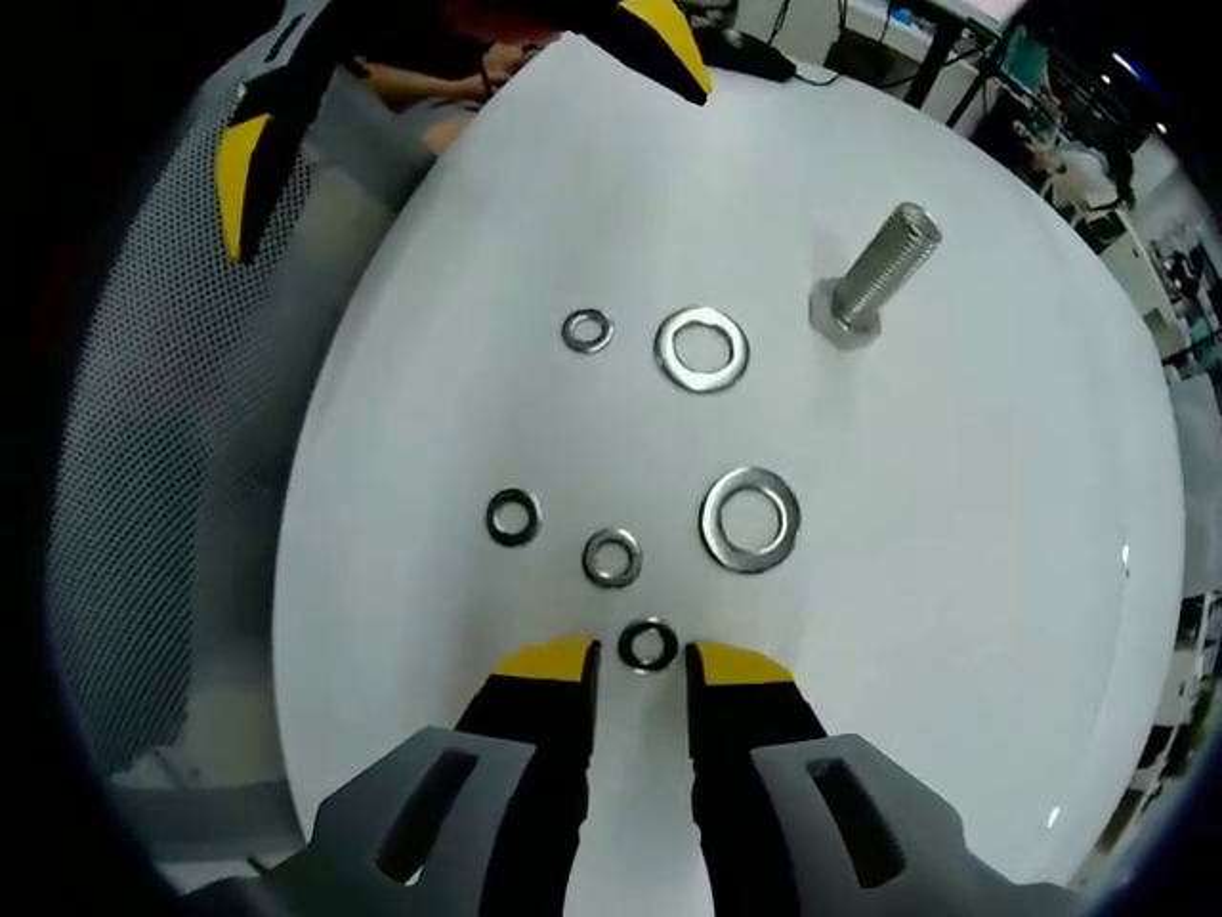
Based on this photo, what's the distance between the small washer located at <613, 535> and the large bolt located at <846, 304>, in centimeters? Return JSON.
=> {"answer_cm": 12.4}
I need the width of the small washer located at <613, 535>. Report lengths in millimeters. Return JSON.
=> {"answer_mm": 19}
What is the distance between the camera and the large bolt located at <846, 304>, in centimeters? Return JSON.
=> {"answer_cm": 13.2}
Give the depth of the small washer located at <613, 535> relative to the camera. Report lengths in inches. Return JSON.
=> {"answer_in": 5.2}
